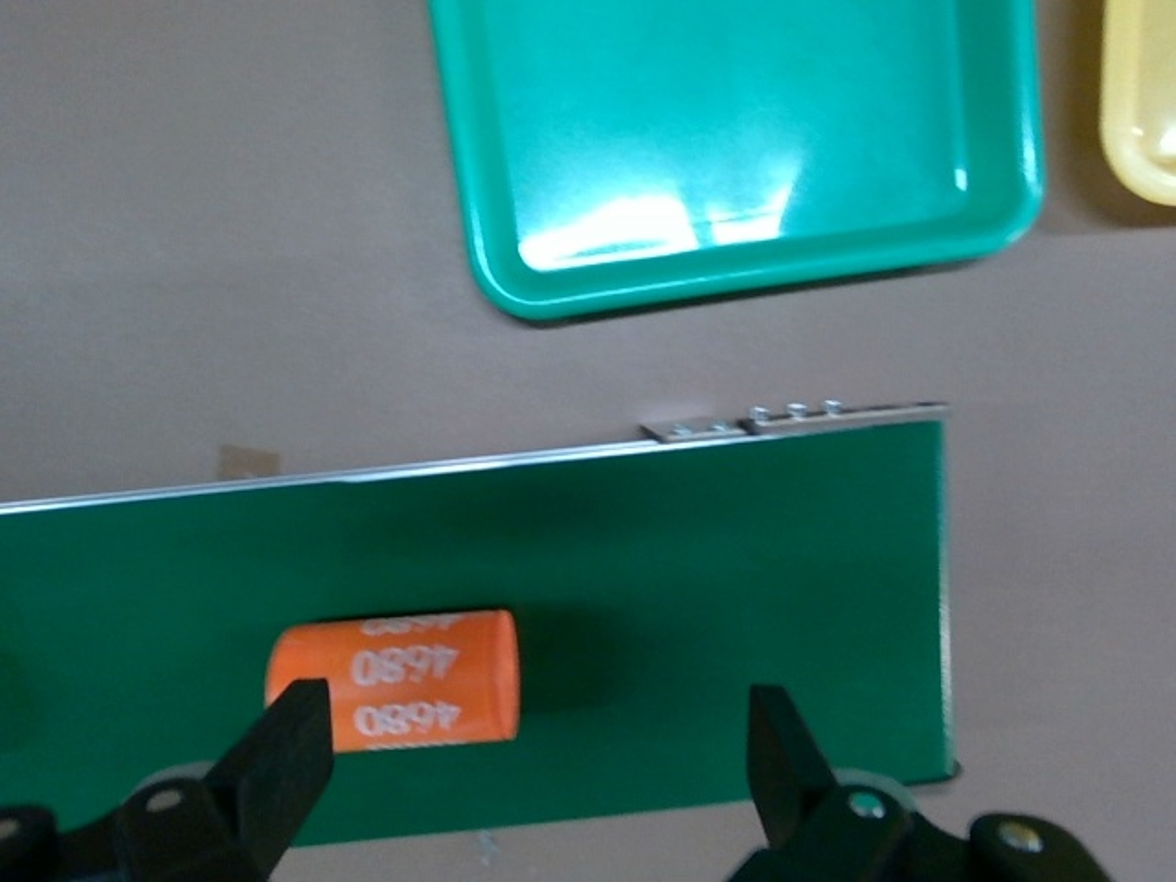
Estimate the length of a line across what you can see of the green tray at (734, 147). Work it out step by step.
True size ≈ 25.4 cm
Edge pixels: (454, 160), (1042, 160)
Size in pixels = 1042 - 454 = 588 px
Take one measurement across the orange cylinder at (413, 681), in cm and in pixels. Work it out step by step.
True size ≈ 8.9 cm
Edge pixels: (264, 692), (519, 674)
Size in pixels = sqrt((519 - 264)^2 + (692 - 674)^2) = 256 px
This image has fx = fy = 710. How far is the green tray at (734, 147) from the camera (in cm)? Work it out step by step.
Depth = focal length * true size / size in pixels = 710 * 25.4 / 588 = 30.7 cm
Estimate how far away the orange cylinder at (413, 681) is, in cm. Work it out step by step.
Depth = focal length * true size / size in pixels = 710 * 8.9 / 256 = 24.7 cm
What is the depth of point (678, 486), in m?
0.27
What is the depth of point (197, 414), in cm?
33.5
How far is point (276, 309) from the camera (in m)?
0.33
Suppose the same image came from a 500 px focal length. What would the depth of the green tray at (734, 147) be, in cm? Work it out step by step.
Depth = focal length * true size / size in pixels = 500 * 25.4 / 588 = 21.6 cm
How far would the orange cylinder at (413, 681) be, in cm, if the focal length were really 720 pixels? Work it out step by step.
Depth = focal length * true size / size in pixels = 720 * 8.9 / 256 = 25.0 cm
